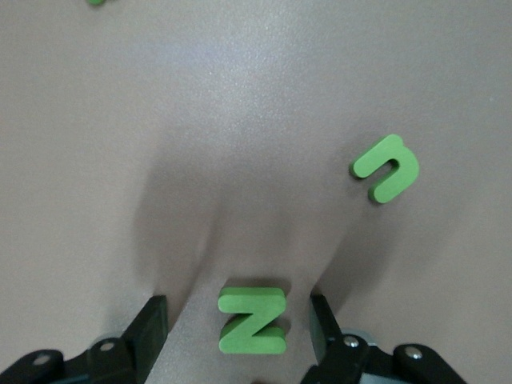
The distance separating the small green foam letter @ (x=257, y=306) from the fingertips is 0.027m.
